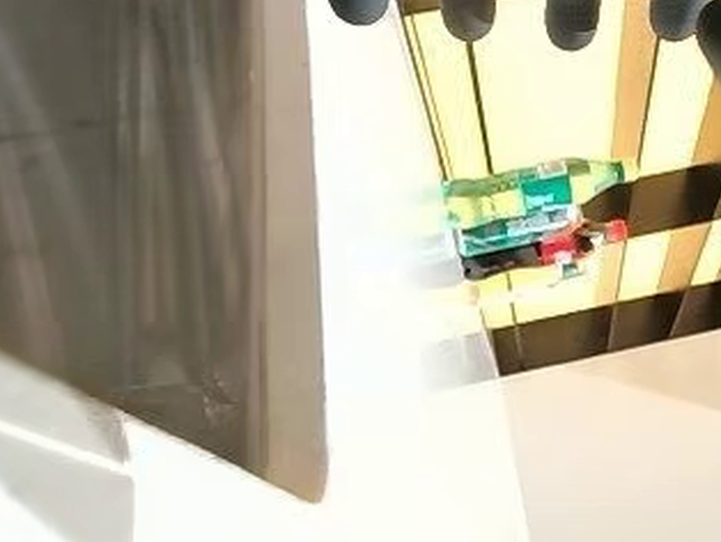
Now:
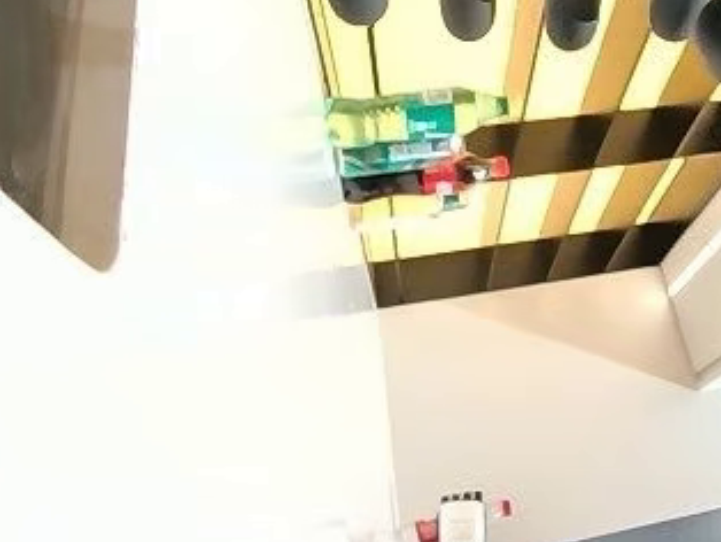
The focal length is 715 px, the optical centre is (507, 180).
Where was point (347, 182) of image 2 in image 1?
[467, 260]
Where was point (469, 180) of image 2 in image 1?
[588, 247]
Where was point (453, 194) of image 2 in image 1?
[572, 262]
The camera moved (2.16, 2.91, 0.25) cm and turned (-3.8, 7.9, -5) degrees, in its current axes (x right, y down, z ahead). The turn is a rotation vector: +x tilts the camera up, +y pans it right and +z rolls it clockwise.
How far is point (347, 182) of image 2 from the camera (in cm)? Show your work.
In image 1: (467, 260)
Lens distortion: small
With the camera's turn undone = (467, 260) rotated by (3.8, -7.9, 5) degrees = (362, 205)
Disparity in y = 205 - 182 = 23 px
Pixels from centre = 205 - 180 = 25 px
Depth = (focal length × move down - pixels from centre × move ahead) / disparity = (715 × 2.91 - 25 × 0.25) / 23 = (2080.65 - 6.25) / 23 = 2074.4 / 23 = 90.2 cm
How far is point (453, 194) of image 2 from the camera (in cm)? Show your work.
In image 1: (572, 262)
Lens distortion: small
With the camera's turn undone = (572, 262) rotated by (3.8, -7.9, 5) degrees = (468, 215)
Disparity in y = 215 - 194 = 21 px
Pixels from centre = 215 - 180 = 35 px
Depth = (focal length × move down - pixels from centre × move ahead) / disparity = (715 × 2.91 - 35 × 0.25) / 21 = (2080.65 - 8.75) / 21 = 2071.9 / 21 = 98.7 cm
